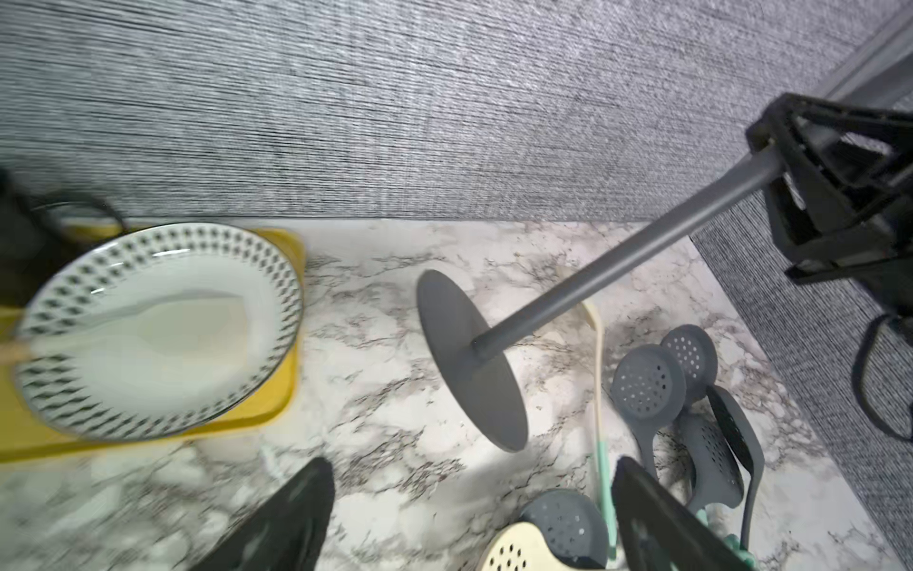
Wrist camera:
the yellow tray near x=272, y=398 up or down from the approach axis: down
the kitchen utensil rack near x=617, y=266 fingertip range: 0.160m
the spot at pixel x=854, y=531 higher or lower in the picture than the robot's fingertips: lower
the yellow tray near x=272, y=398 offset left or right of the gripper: left: 0.187m
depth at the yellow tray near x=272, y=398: 0.307m
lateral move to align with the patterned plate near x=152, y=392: left: 0.273m
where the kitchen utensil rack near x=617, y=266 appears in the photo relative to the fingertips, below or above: above
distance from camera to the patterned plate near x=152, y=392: 0.276m
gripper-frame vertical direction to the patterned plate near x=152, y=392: down
